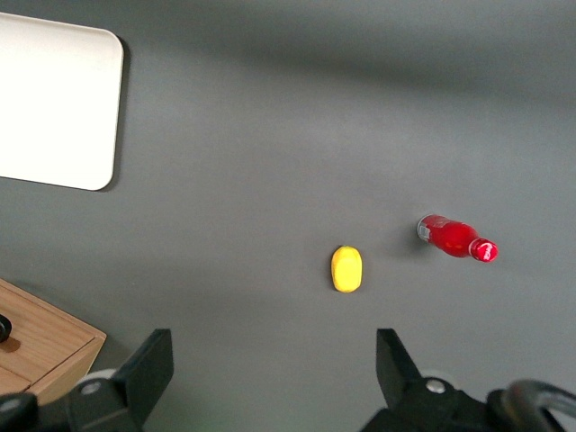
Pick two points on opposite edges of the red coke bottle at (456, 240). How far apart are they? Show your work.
Actual span ≈ 4.9 cm
Edge pixels: (451, 255), (464, 223)
Apparent span = sqrt((464 - 451)^2 + (255 - 223)^2) = 35 px
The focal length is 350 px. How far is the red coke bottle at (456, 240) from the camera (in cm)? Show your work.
Depth = focal length * actual span / apparent span = 350 * 4.9 / 35 = 49.0 cm
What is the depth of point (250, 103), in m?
0.583
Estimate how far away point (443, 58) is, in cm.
57.4
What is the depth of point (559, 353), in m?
0.636
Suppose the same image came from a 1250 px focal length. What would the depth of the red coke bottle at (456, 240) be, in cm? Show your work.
Depth = focal length * actual span / apparent span = 1250 * 4.9 / 35 = 175.0 cm
